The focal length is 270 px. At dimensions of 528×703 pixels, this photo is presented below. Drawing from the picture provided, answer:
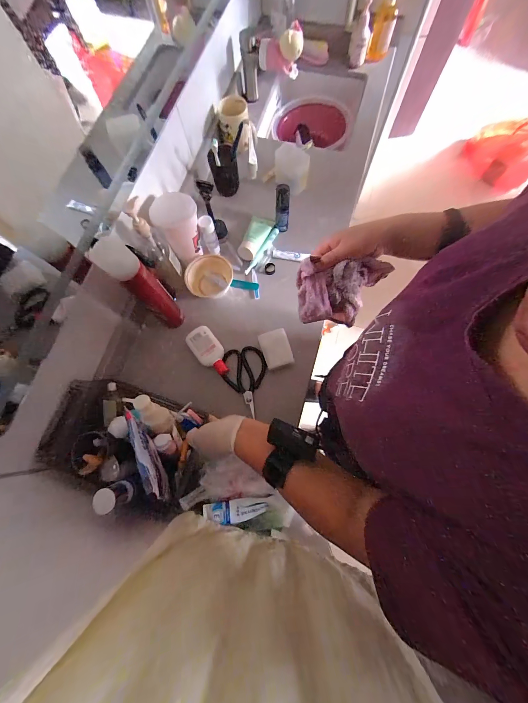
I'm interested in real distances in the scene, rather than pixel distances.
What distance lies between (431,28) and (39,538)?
2351mm

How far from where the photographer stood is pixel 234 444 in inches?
16.36

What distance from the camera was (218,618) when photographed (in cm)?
25.3

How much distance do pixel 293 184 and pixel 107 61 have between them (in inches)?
88.75

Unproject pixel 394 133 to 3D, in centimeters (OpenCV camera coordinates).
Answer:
(84.2, -141.4, 173.9)

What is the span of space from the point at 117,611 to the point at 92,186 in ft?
3.679

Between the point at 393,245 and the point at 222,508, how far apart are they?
530mm

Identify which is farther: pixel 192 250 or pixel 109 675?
pixel 192 250

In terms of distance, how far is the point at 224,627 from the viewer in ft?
0.802

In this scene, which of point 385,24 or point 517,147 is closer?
point 385,24

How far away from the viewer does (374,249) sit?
0.436 metres

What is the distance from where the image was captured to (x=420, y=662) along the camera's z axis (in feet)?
0.786

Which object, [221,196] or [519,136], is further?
[519,136]

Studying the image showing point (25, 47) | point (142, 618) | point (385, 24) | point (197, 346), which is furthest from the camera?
point (25, 47)

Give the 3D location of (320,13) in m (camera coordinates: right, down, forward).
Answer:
(0.206, -1.231, 0.976)

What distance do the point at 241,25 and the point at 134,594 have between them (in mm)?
1259

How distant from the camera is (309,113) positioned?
0.977m

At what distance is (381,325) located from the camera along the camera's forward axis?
1.042 ft

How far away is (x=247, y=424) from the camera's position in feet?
1.410

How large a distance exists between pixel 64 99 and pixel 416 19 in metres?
2.068

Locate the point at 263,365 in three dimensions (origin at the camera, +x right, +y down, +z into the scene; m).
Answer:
(-0.002, 0.033, 0.629)

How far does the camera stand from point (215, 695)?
0.615 feet

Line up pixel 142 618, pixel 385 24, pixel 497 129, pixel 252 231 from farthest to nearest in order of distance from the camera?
pixel 497 129
pixel 385 24
pixel 252 231
pixel 142 618
